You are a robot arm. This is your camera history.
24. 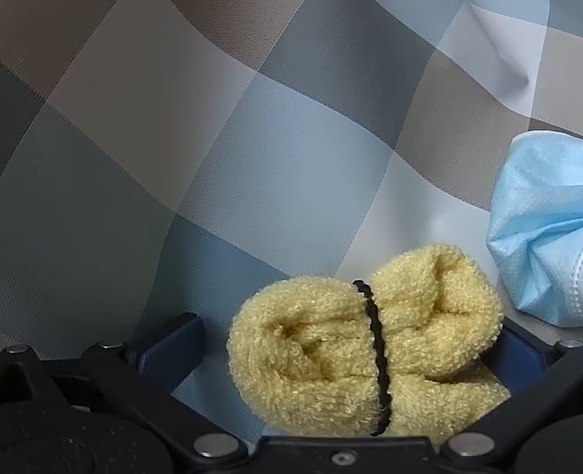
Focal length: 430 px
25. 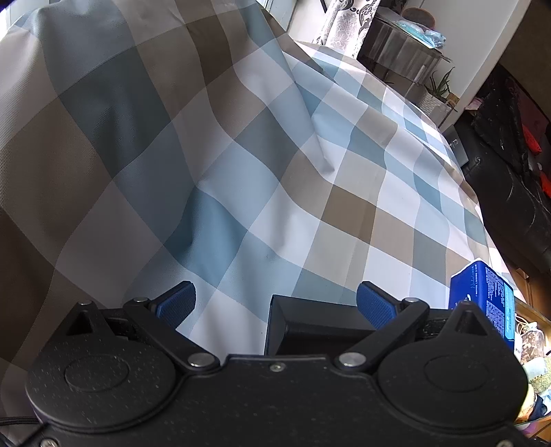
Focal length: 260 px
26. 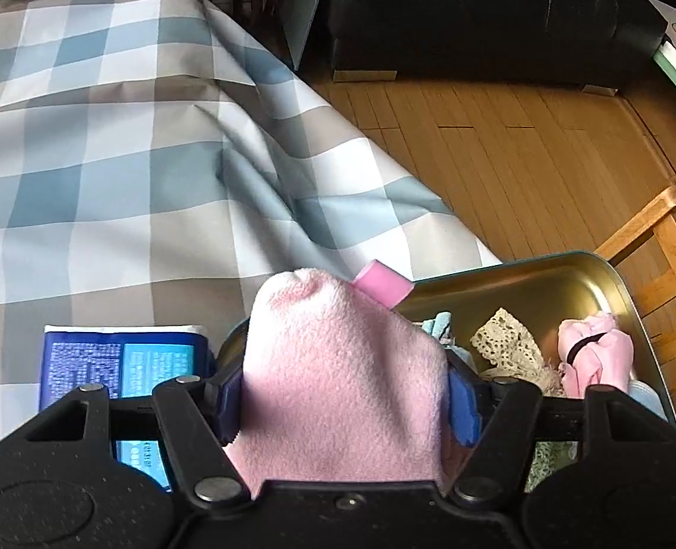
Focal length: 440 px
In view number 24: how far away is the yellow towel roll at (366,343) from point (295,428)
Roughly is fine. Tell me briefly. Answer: Roughly 3 centimeters in a straight line.
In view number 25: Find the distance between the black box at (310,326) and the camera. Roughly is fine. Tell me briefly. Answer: Its depth is about 15 centimeters.
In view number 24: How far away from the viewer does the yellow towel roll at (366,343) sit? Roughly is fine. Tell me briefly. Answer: I'd say 11 centimeters.
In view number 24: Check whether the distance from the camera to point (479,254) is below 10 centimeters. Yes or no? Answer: No.
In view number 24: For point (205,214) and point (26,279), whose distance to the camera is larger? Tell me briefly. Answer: My answer is point (205,214).
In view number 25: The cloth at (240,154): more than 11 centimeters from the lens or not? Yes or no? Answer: Yes.
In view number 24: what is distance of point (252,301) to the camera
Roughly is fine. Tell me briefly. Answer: Roughly 12 centimeters.
